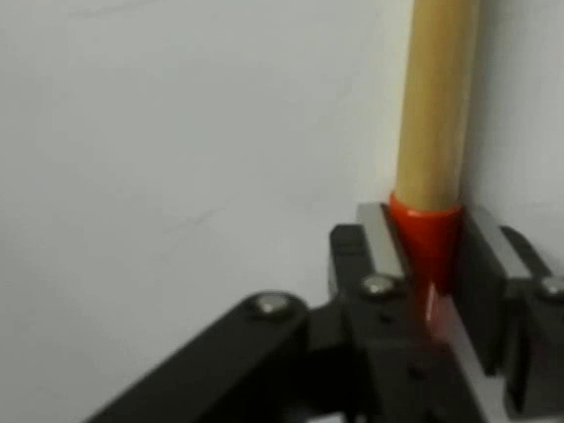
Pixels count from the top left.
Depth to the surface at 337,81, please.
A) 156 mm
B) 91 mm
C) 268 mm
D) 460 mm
A
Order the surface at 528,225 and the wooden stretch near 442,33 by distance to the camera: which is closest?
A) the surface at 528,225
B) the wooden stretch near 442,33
B
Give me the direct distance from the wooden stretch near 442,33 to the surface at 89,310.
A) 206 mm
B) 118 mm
B
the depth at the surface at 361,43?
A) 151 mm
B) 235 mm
A
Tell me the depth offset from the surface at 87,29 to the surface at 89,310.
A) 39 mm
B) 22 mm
A
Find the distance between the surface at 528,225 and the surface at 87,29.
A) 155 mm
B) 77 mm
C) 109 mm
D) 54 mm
C
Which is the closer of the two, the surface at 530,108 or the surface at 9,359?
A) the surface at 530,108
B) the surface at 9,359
A
